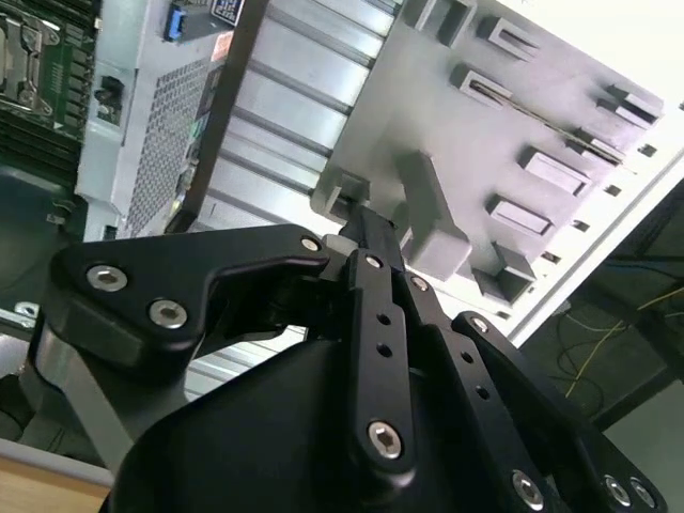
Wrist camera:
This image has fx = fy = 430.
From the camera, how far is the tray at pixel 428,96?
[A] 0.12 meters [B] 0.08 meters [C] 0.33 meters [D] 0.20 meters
C
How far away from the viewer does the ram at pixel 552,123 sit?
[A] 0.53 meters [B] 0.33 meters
B
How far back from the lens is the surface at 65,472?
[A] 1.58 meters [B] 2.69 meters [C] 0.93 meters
C
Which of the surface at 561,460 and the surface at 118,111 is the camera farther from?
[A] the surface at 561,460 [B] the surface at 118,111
B
